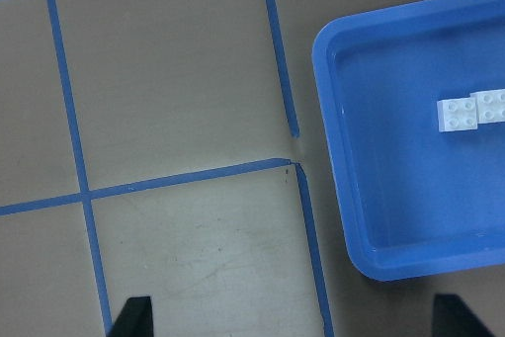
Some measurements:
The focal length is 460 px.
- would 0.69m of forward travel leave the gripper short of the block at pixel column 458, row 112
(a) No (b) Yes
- (a)
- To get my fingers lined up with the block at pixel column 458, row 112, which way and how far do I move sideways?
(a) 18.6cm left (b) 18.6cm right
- (b)
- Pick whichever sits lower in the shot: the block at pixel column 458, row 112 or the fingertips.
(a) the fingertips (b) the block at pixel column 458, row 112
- (a)
